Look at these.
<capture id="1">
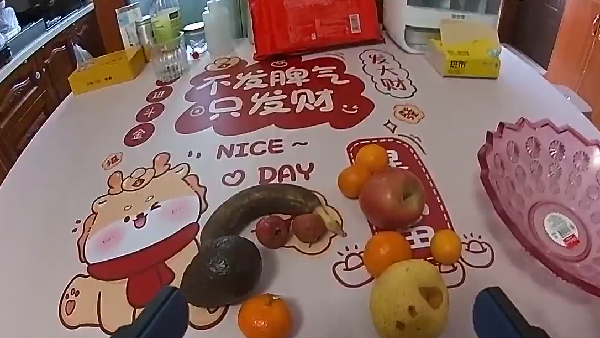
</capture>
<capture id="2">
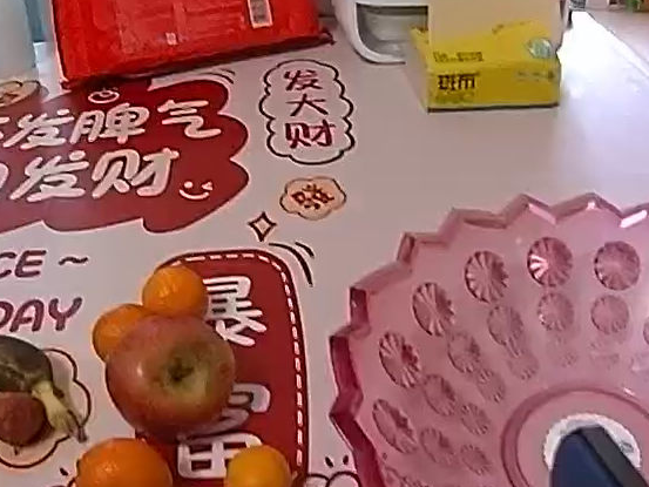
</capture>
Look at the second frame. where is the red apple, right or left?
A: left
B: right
A
